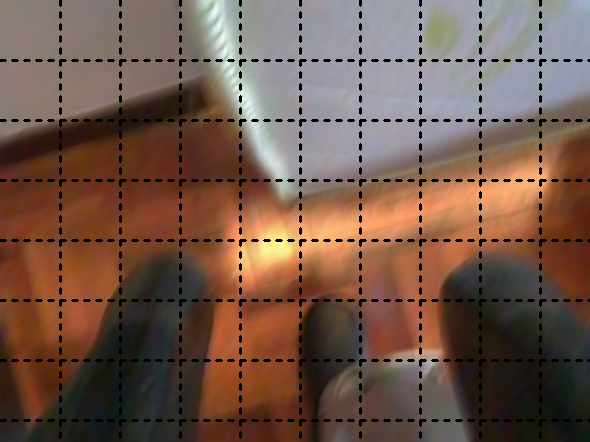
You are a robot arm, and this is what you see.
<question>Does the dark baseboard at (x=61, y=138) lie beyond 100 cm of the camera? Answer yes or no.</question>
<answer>No</answer>
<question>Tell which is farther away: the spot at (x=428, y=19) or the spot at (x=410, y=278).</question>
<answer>spot at (x=410, y=278)</answer>
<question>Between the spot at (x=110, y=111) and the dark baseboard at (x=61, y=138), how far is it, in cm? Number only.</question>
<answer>6.9</answer>
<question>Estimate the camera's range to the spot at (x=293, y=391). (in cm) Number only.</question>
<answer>65.8</answer>
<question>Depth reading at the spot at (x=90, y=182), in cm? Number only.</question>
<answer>68.2</answer>
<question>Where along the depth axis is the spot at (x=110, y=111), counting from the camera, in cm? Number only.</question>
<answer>62.6</answer>
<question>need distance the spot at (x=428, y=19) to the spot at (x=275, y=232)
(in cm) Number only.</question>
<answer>47.3</answer>
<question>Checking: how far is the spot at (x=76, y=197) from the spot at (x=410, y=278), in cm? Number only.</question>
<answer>38.6</answer>
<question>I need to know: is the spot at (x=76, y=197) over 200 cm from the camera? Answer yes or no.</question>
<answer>No</answer>
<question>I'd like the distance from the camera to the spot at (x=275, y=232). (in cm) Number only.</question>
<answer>66.6</answer>
